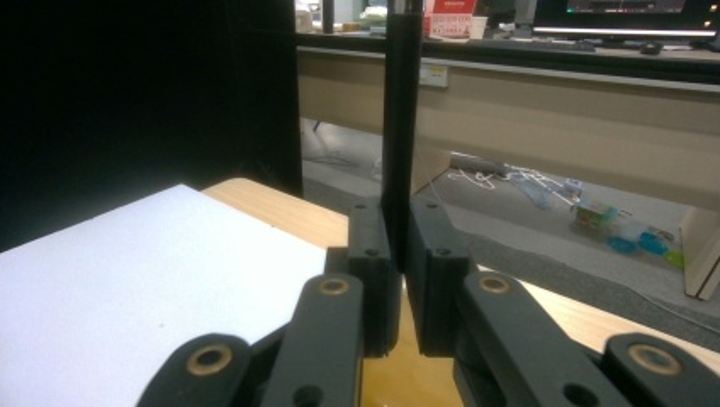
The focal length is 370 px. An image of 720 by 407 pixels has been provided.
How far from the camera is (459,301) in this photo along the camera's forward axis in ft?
0.237

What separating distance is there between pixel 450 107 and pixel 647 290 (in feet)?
3.135

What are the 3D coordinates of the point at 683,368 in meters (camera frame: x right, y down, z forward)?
(0.046, 0.024, 0.053)

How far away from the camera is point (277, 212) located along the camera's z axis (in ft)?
1.650

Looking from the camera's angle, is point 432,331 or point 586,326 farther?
point 586,326

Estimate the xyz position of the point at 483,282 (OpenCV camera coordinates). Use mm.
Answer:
(24, 15, 71)

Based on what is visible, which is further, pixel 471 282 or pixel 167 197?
pixel 167 197

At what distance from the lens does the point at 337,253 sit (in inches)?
3.64

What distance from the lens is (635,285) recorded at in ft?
4.280

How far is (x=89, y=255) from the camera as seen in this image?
1.280 ft

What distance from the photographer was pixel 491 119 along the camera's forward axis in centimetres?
137.1

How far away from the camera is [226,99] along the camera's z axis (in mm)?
1181

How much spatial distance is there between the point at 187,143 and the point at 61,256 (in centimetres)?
72.9

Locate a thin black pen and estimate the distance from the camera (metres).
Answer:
(401, 128), 0.093 metres

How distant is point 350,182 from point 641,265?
4.342 feet

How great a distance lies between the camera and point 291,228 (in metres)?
0.470

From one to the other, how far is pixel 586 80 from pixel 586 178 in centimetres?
34.3

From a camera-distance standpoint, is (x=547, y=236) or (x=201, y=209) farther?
(x=547, y=236)
